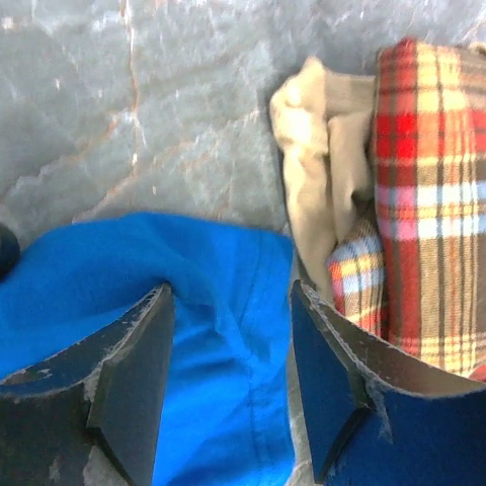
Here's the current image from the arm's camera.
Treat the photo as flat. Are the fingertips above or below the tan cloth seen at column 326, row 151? below
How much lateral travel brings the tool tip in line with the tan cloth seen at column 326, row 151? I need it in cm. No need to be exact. 4 cm to the right
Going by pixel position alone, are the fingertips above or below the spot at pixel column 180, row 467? above
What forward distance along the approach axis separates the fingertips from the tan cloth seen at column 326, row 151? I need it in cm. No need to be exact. 8 cm
